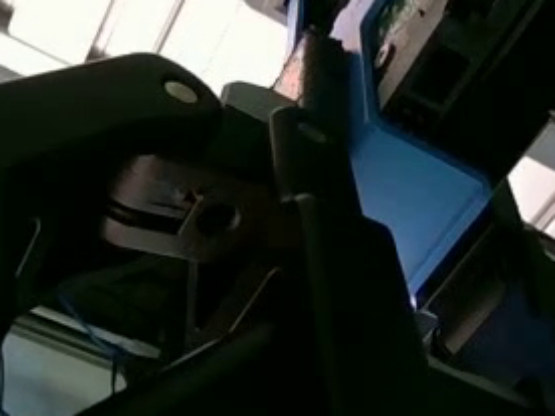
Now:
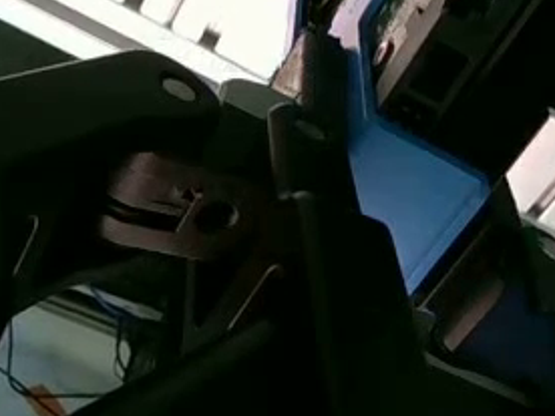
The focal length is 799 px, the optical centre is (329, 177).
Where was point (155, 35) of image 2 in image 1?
hidden
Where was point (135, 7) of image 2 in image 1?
hidden
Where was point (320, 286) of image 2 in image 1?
on the gripper
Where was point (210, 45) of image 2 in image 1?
hidden
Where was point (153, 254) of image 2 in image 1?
on the gripper
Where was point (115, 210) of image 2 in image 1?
on the gripper
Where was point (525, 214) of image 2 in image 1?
out of view
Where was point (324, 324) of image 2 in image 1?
on the gripper
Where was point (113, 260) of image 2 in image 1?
on the gripper
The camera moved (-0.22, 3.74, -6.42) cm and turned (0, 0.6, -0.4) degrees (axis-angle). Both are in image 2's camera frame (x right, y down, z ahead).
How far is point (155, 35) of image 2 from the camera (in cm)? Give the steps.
Same point in image 1: hidden, so can't triangulate
Estimated depth: about 39.1 cm
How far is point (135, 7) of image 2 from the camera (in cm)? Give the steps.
Same point in image 1: hidden, so can't triangulate
Estimated depth: about 38.6 cm
